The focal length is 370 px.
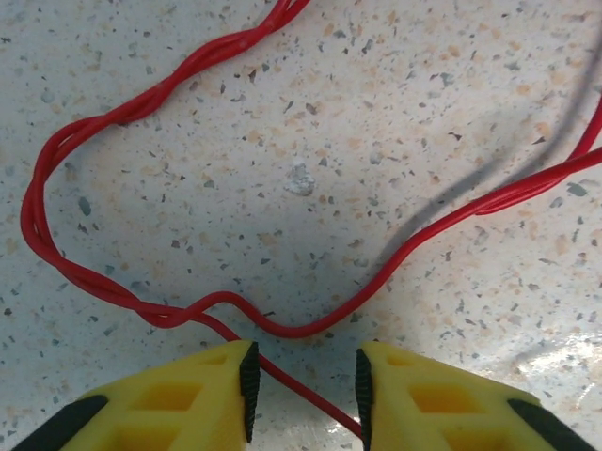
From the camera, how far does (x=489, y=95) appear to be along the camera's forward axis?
0.095 metres

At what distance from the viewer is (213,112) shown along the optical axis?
0.333 feet

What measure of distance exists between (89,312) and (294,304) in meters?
0.061

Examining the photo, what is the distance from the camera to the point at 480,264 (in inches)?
3.84

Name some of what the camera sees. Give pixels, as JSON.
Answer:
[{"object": "red cable", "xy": [282, 329]}]

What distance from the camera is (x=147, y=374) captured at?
0.072 m

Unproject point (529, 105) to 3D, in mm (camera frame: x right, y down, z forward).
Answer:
(60, -31, 95)

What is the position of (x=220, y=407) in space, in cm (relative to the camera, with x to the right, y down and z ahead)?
(-1.4, 3.1, 6.1)

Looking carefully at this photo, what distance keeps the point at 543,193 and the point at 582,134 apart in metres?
0.018

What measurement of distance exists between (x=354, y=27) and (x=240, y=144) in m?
0.044

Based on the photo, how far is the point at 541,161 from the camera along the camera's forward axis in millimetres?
95

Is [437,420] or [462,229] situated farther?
[462,229]

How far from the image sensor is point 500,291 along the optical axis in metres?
0.098

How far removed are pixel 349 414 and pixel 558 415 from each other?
5.6cm

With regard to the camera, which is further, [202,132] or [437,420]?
[202,132]

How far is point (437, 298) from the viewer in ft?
0.325

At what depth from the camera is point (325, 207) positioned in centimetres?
10.0
